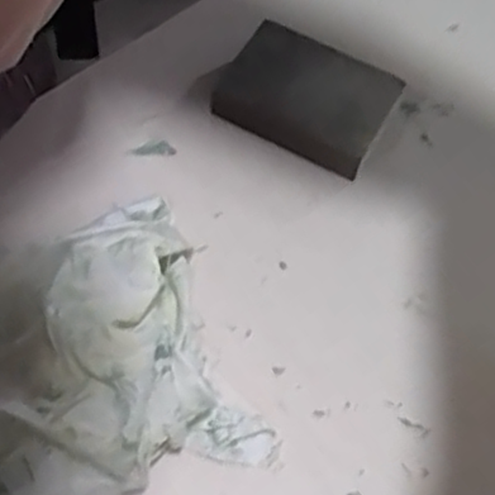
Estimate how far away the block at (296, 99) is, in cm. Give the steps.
Opposite edges: (232, 60), (379, 132)
Real size: about 10.1 cm
Size in the image = sqrt((379 - 232)^2 + (132 - 60)^2) = 164 px
Focal length: about 790 px
Distance = focal length * real size / size in the image = 790 * 10.1 / 164 = 48.7 cm
